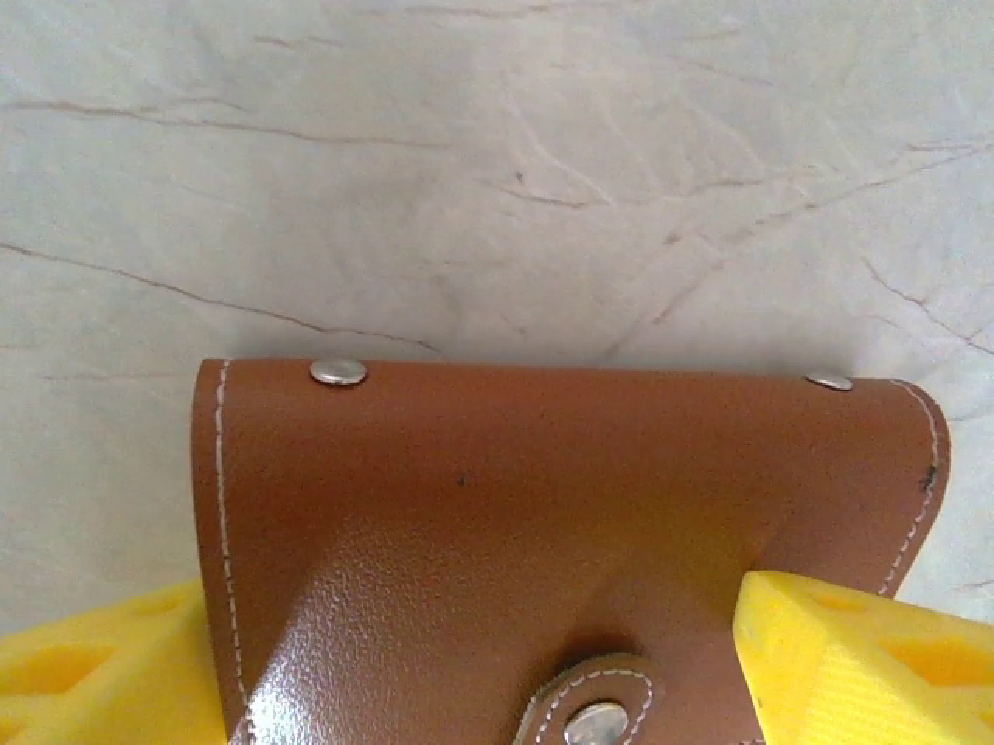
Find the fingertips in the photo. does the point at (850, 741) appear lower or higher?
In the photo, the point at (850, 741) appears lower than the fingertips.

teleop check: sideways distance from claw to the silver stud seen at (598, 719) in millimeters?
Just about 16 millimeters right.

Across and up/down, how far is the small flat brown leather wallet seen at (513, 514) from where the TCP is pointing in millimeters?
Translate 2 millimeters right and 23 millimeters up.

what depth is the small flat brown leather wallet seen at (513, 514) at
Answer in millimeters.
I'd estimate 77 millimeters.

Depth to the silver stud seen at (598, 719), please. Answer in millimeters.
It's 91 millimeters away.

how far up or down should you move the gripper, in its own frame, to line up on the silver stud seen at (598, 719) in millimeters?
Approximately 14 millimeters down.

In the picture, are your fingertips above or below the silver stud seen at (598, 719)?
The fingertips appear above the silver stud seen at (598, 719) in the picture.

